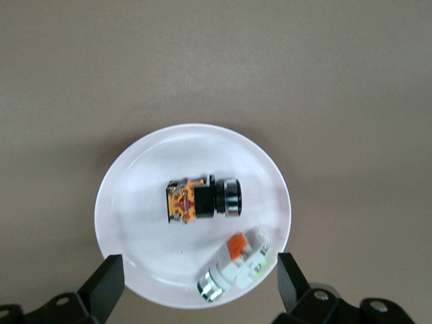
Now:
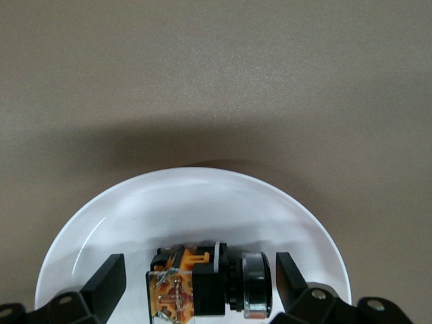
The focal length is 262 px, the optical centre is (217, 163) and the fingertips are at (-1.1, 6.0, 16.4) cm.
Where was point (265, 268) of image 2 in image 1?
[238, 187]
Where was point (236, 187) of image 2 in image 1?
[220, 138]
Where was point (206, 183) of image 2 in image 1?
[199, 137]
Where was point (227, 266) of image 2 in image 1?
[214, 187]
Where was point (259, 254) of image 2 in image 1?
[234, 180]
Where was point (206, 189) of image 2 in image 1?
[200, 140]
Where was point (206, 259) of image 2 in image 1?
[201, 182]
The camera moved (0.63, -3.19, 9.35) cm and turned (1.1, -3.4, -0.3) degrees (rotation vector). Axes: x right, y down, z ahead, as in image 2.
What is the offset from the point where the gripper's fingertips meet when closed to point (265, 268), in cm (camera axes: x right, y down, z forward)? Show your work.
Same point in image 1: (238, 187)
Lens distortion: small
Corrected for the turn = (238, 187) rotated by (-1.1, 3.4, 0.3) degrees = (254, 192)
Parallax in y = 192 - 268 = -76 px
Pixels from centre = 192 - 163 = 29 px
Depth = (focal length · move down - pixels from centre · move ahead) / parallax = (262 · (-3.19) - 29 · 9.35) / (-76) = (-835.78 - 271.15) / (-76) = -1106.93 / (-76) = 14.6 cm
Right of the camera = (x - centre x) · depth / focal length = (265 - 217) · 14.6 / 262 = 2.7 cm
Down from the camera = (y - centre y) · depth / focal length = (268 - 163) · 14.6 / 262 = 5.9 cm
Offset = (right, down, depth) - fingertips = (2.7, 5.9, 14.6) - (-1.1, 6.0, 16.4) = (3.8, -0.1, -1.8) cm
Between the fingers? maybe
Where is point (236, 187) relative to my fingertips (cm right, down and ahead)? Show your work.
Same point in image 1: (220, 138)
Lens distortion: small
Corrected for the turn = (220, 138) rotated by (-1.1, 3.4, 0.3) degrees = (236, 143)
Parallax in y = 143 - 187 = -44 px
Pixels from centre = 143 - 163 = -20 px
Depth = (focal length · move down - pixels from centre · move ahead) / parallax = (262 · (-3.19) - (-20) · 9.35) / (-44) = (-835.78 - (-187)) / (-44) = -648.78 / (-44) = 14.7 cm
Right of the camera = (x - centre x) · depth / focal length = (236 - 217) · 14.7 / 262 = 1.1 cm
Down from the camera = (y - centre y) · depth / focal length = (187 - 163) · 14.7 / 262 = 1.3 cm
Offset = (right, down, depth) - fingertips = (1.1, 1.3, 14.7) - (-1.1, 6.0, 16.4) = (2.2, -4.7, -1.7) cm
Between the fingers? no
